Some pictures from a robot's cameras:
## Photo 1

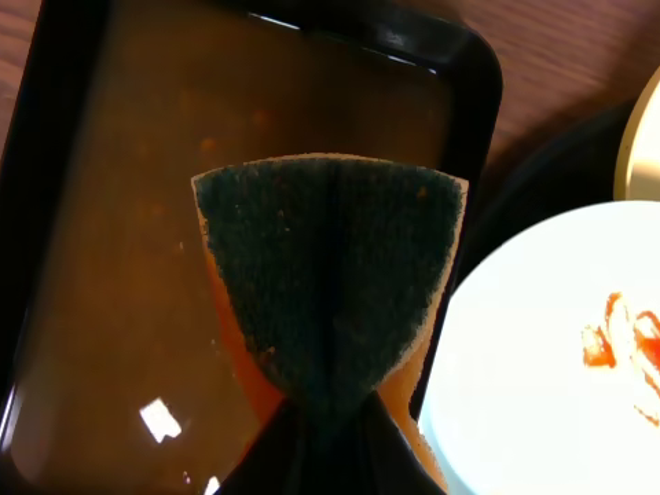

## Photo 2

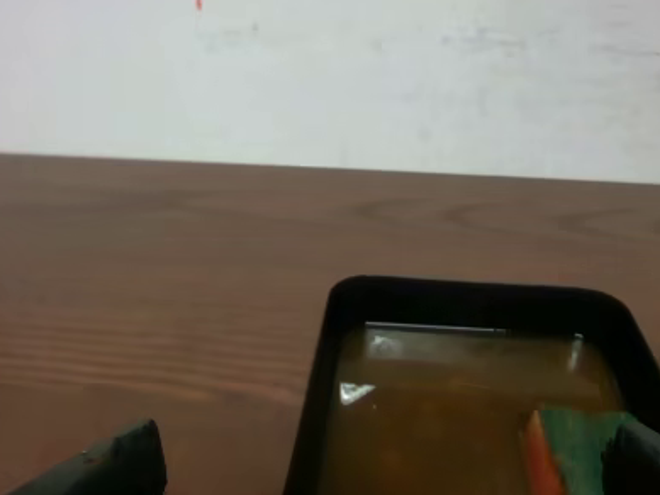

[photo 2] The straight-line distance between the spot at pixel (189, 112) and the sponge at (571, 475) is 0.503 meters.
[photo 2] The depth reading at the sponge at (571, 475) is 0.235 meters.
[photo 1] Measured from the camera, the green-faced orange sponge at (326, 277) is 0.080 meters away.
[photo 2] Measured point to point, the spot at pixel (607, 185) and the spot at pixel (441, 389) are 0.374 meters apart.
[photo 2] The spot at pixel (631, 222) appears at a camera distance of 0.497 meters.
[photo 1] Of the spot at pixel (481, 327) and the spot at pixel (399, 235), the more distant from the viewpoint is the spot at pixel (481, 327).
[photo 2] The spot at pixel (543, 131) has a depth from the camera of 0.564 meters.
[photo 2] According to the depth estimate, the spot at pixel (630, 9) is 0.494 meters from the camera.
